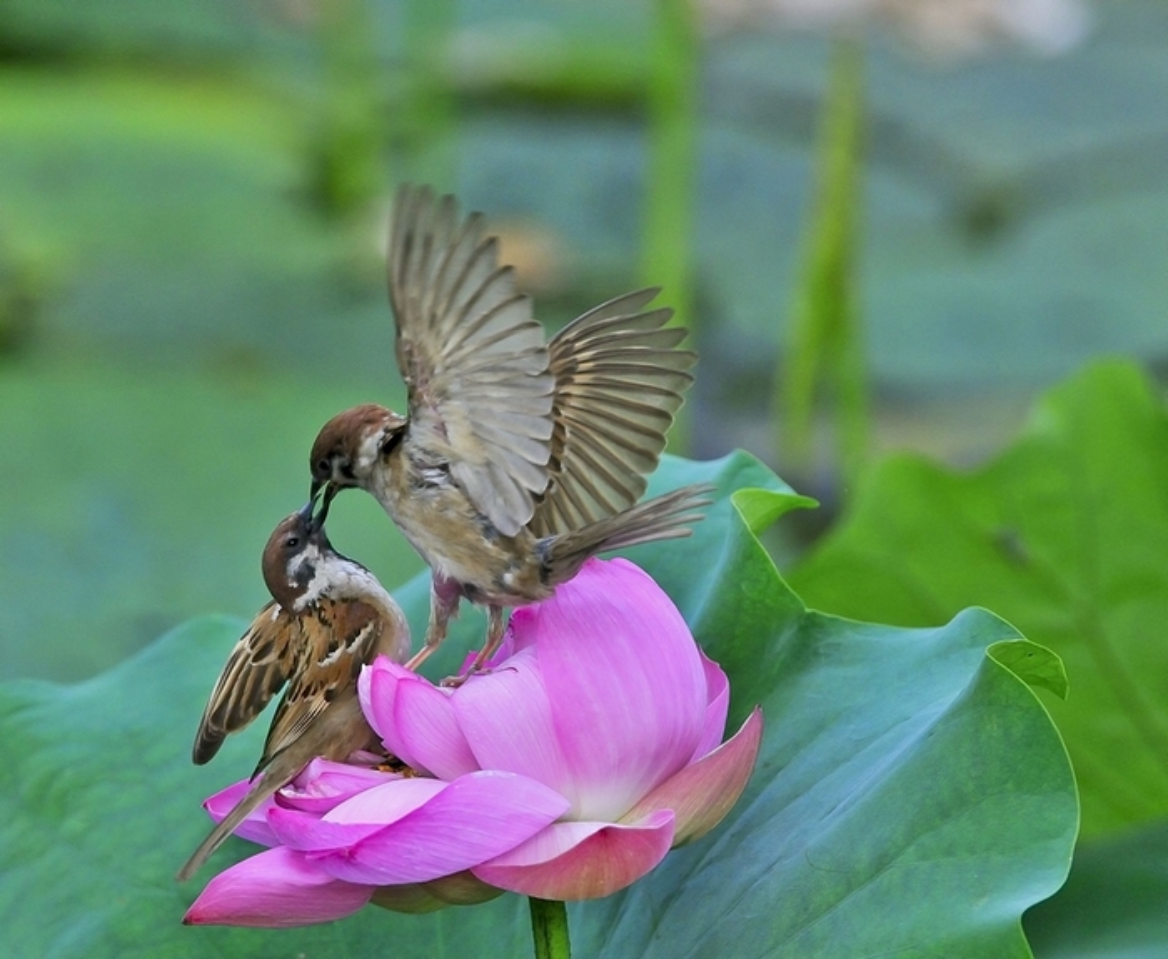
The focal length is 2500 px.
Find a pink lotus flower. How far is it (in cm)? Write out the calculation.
Position in the image: (511, 769)
Edges: (186, 919), (721, 679)
Apparent size = √((721 − 186)² + (919 − 679)²) = 586 px
Physical size ≈ 18.5 cm
Distance from the camera = focal length × physical size / apparent size = 2500 × 18.5 / 586 = 78.9 cm
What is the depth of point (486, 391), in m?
0.820
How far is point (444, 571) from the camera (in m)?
0.857
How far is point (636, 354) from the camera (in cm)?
89.3
